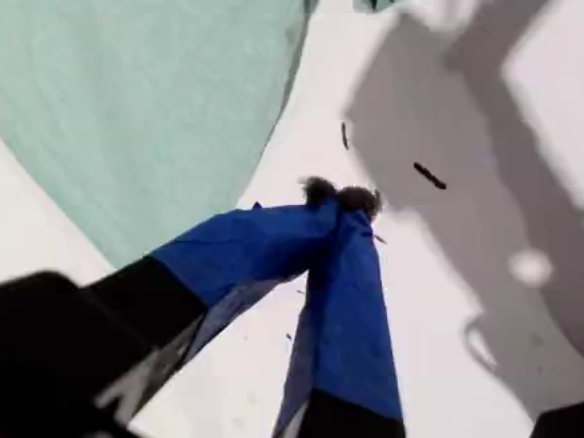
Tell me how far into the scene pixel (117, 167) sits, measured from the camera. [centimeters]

roughly 34.8 centimeters

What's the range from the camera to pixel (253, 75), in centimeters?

roughly 26.9 centimeters

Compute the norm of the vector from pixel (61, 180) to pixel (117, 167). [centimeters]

roughly 5.2 centimeters

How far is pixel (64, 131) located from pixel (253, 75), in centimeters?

roughly 14.4 centimeters

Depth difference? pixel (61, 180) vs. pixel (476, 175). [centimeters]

roughly 16.4 centimeters

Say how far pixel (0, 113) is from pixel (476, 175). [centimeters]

roughly 28.9 centimeters

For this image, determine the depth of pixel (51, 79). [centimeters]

roughly 35.6 centimeters

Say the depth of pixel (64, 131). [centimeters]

roughly 36.4 centimeters

